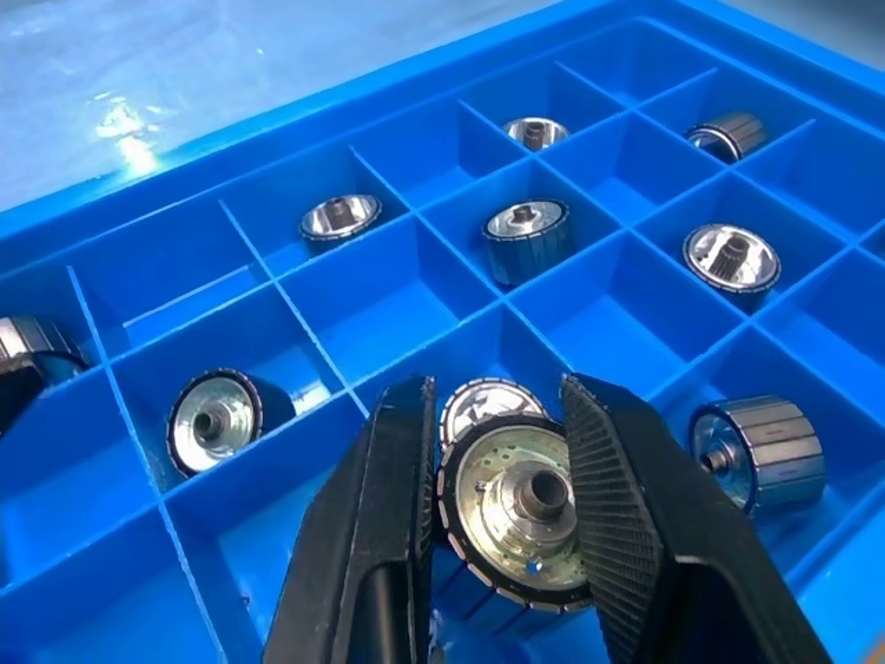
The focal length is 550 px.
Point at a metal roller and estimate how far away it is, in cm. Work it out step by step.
Pixel: (757, 443)
Edges: (747, 399), (768, 512)
Span in the image = √((768 − 747)² + (512 − 399)²) = 115 px
Real span ≈ 3.0 cm
Depth = focal length × real span / span in the image = 550 × 3.0 / 115 = 14.3 cm
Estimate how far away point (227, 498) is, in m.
0.148
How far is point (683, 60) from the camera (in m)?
0.238
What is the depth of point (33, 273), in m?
0.168
